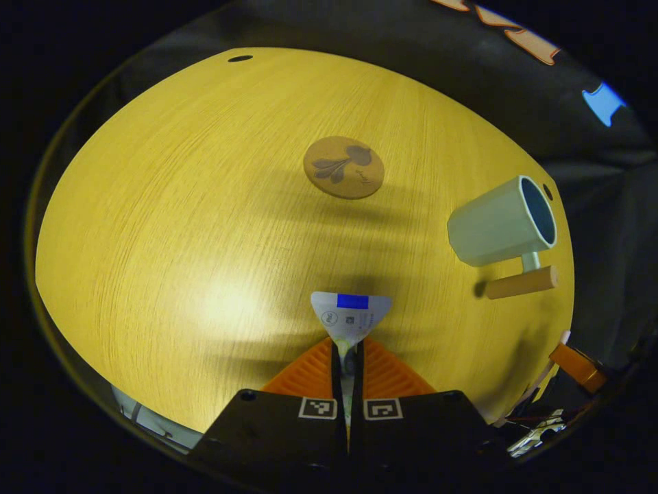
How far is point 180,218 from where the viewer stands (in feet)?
0.519

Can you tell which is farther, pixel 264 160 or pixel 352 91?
pixel 352 91

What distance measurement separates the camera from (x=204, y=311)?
0.146 metres

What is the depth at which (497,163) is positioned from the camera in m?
0.311

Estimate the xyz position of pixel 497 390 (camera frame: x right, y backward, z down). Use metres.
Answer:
(0.242, -0.180, 0.241)

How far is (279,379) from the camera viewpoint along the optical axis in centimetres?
8.8

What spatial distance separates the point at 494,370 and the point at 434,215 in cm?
25.8

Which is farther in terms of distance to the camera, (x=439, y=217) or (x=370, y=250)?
(x=439, y=217)

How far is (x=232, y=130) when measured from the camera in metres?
0.191

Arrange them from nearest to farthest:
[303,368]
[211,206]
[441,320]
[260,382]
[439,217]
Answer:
[303,368]
[260,382]
[211,206]
[441,320]
[439,217]

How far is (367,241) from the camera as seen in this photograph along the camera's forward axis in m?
0.195

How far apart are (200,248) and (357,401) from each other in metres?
0.162

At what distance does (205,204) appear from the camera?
16.7 cm

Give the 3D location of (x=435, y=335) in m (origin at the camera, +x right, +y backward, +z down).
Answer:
(0.105, -0.185, 0.101)

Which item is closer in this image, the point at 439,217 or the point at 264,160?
the point at 264,160

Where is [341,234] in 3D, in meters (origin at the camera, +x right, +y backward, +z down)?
(0.011, -0.191, -0.013)

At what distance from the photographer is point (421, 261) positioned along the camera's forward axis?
203mm

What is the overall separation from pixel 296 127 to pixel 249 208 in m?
0.123

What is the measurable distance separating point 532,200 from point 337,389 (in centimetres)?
25.3

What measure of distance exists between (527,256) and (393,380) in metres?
0.169

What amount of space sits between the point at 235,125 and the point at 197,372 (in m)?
0.274

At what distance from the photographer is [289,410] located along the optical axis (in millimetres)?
60

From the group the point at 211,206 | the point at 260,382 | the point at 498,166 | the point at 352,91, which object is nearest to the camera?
the point at 260,382
